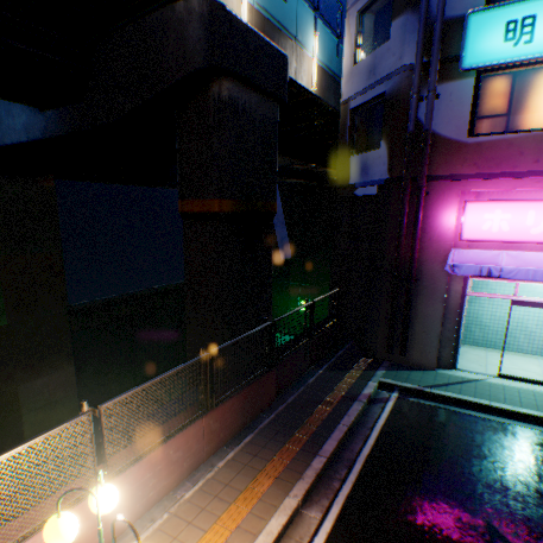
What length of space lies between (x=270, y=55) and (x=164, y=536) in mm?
11466

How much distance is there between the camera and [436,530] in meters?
5.97

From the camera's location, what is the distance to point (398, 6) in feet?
39.2

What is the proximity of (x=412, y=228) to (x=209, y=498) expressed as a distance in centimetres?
914

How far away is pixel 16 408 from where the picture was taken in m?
16.2

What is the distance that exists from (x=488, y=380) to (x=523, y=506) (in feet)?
17.4

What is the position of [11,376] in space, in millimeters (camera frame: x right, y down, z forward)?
(-11876, 4785, 15997)

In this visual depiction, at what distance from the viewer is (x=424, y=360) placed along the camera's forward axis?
481 inches

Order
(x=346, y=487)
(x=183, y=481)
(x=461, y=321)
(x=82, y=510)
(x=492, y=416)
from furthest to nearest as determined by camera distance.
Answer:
(x=461, y=321)
(x=492, y=416)
(x=346, y=487)
(x=183, y=481)
(x=82, y=510)

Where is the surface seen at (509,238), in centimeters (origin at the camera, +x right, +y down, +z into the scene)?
(637, -81, 1101)

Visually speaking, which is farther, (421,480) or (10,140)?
(10,140)

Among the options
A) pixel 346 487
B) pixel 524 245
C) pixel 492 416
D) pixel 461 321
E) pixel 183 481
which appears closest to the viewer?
pixel 183 481

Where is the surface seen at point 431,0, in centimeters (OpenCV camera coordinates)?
(417, -707, 1128)

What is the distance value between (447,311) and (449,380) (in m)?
2.08

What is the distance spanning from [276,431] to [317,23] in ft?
48.7

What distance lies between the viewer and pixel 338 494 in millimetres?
6644

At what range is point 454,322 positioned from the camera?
12.0 metres

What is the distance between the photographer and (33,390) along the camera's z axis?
16.9m

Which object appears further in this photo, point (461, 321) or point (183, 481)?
point (461, 321)

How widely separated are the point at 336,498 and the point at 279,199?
39617mm

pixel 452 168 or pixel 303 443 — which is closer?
pixel 303 443

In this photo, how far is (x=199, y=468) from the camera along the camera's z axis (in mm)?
6785

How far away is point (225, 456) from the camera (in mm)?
7243
